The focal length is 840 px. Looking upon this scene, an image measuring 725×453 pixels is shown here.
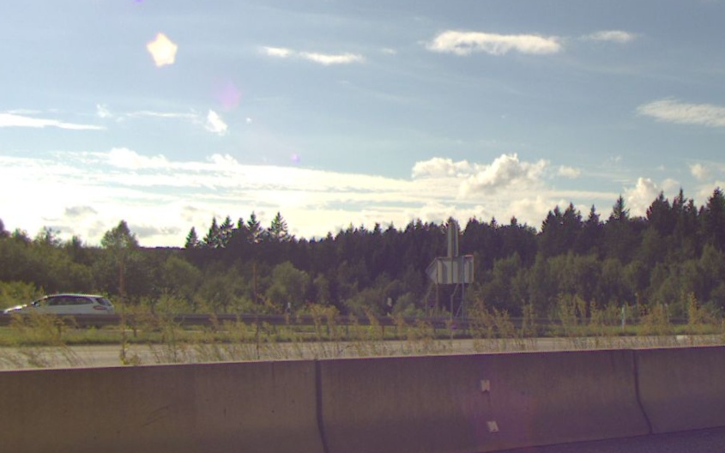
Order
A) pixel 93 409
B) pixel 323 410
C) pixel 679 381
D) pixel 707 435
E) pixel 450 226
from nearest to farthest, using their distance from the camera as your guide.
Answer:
pixel 93 409 → pixel 323 410 → pixel 707 435 → pixel 679 381 → pixel 450 226

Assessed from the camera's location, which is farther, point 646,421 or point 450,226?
point 450,226

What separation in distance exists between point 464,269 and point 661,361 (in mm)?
22589

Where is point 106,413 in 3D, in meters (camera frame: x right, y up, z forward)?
(-1.78, -1.25, 5.95)

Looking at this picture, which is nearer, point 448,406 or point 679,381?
point 448,406

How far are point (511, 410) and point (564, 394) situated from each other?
67cm

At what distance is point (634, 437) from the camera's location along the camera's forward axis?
7.75m

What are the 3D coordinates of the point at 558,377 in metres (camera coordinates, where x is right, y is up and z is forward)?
(1.87, -1.37, 7.90)

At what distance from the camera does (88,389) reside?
19.5 feet

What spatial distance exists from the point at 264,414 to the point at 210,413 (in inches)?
17.7

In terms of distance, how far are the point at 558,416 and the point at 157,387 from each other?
145 inches

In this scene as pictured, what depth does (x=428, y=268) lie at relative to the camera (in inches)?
1314

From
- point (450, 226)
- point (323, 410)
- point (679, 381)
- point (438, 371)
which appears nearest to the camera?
point (323, 410)

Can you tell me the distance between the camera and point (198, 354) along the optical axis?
25.4 feet

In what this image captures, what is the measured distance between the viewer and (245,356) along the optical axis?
8.01m

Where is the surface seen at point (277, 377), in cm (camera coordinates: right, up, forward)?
(-66, -114, 660)

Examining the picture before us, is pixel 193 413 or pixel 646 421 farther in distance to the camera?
pixel 646 421

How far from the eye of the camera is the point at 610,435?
25.5 feet

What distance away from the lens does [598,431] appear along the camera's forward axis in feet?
25.6

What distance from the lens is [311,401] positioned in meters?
6.68

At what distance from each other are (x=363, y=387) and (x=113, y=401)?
200 centimetres

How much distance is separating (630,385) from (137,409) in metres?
4.86

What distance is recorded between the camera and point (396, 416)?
7.01 metres
